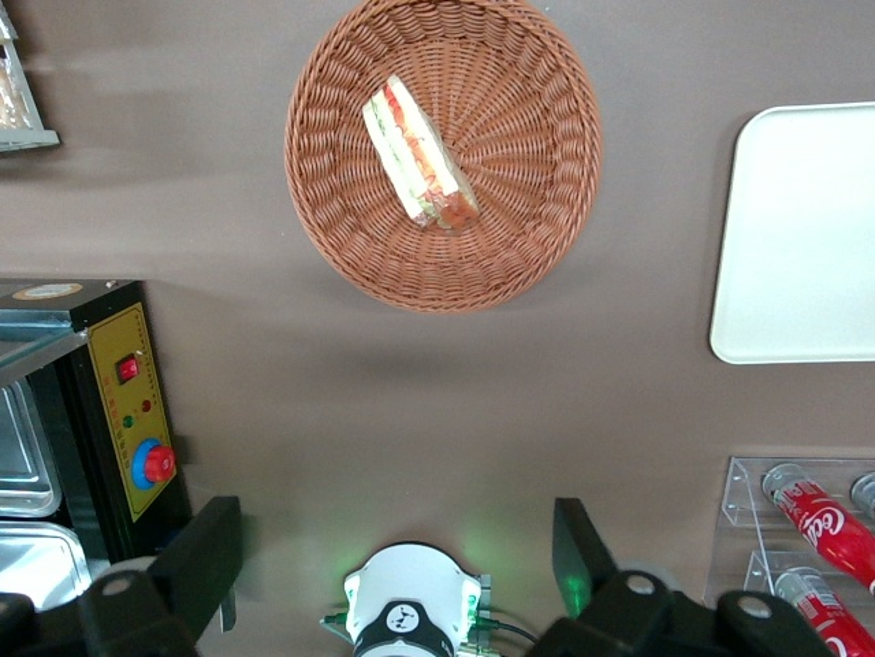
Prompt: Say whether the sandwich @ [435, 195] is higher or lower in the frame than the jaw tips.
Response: In the frame, the sandwich @ [435, 195] appears higher than the jaw tips.

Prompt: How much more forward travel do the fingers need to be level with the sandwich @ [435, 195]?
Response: 0.290 m from the fingertips.

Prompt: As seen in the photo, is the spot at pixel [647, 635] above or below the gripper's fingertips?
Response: In the photo, the spot at pixel [647, 635] is below the gripper's fingertips.

